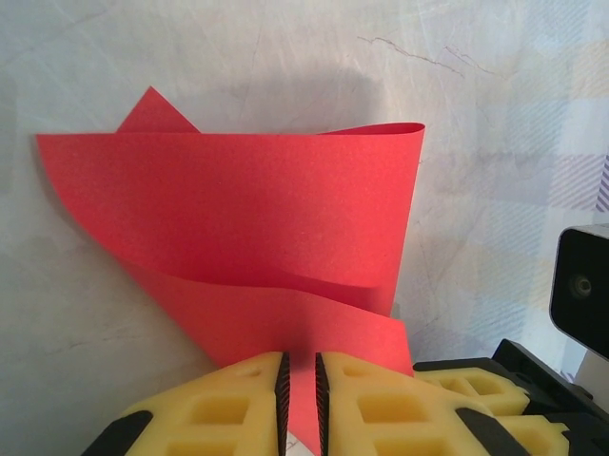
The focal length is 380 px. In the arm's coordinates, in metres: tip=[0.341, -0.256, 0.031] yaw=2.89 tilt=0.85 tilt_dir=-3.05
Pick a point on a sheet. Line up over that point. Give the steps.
Sheet: pixel (238, 209)
Spot straight below the gripper: (295, 367)
Error right in the picture ≈ -0.014 m
Error up in the picture ≈ 0.042 m
Picture right, in the arm's axes = (cos(yaw), sin(yaw)) = (cos(2.89), sin(2.89)) = (-0.969, 0.249)
Picture up, in the arm's axes = (-sin(yaw), cos(yaw)) = (-0.249, -0.969)
Move = error right × picture right + error up × picture up = -0.014 × (-0.969, 0.249) + 0.042 × (-0.249, -0.969) = (0.003, -0.044) m
New position = tip + move = (0.341, -0.256) + (0.003, -0.044) = (0.344, -0.300) m
Length of the move = √(0.003² + (-0.044)²) = 0.044 m
Already lined up (within 0.02 m)? 0.044 ≥ 0.02, so no
